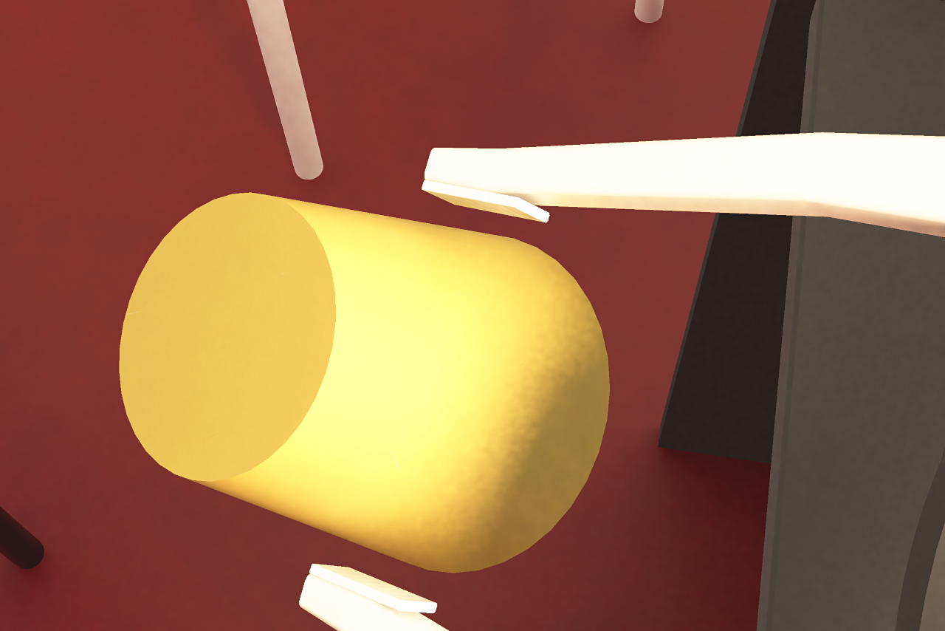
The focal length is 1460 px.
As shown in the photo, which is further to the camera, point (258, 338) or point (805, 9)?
point (805, 9)

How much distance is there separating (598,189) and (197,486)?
42.33 inches

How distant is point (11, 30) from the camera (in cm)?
149.8

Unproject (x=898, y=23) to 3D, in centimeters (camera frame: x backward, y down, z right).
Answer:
(-59.9, -11.9, 17.4)

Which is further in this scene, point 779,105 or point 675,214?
point 675,214

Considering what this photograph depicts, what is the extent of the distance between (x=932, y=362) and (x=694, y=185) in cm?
31.4

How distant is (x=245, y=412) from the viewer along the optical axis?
0.855ft

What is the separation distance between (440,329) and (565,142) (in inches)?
46.04

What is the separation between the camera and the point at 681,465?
1.289m

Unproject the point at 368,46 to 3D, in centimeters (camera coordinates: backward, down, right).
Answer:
(-147.8, -27.2, -10.5)

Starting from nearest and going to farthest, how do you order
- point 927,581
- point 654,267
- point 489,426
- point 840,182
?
point 927,581 → point 840,182 → point 489,426 → point 654,267

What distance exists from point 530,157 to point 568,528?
1.017 metres

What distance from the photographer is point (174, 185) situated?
4.654 feet

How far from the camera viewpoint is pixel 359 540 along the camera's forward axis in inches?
11.80

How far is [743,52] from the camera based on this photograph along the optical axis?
1.461 meters

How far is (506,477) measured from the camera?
292 millimetres

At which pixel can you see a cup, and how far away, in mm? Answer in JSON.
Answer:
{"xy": [368, 376], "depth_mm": 259}

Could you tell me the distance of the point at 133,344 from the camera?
28.1cm
